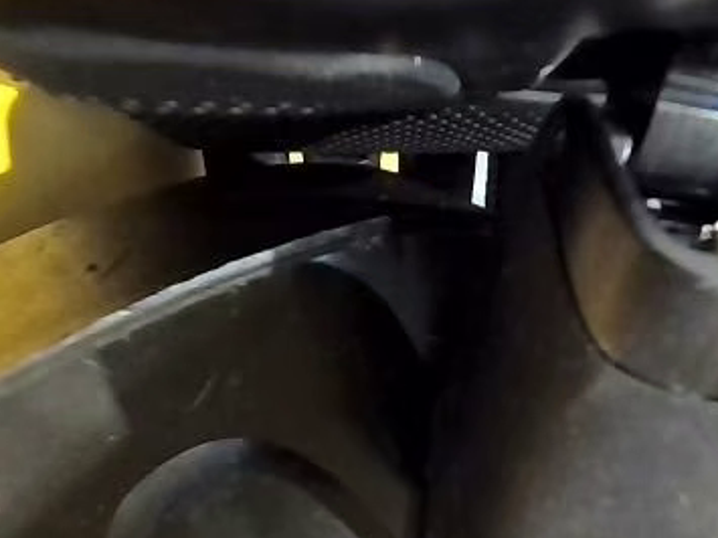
> Is pixel (100, 96) at less than 4 inches from the camera?
[1] No
[2] Yes
2
> Compute the depth of pixel (621, 379) in camera coordinates.
[1] 2.4 inches
[2] 1.4 inches
1
> Quick one: depth of pixel (235, 92)?
[1] 7.1 inches
[2] 2.5 inches
[3] 11.8 inches
[4] 4.2 inches
2
> What's the length of the vector from pixel (621, 379) to pixel (41, 120)?
[1] 3.8 inches
[2] 7.0 inches
1
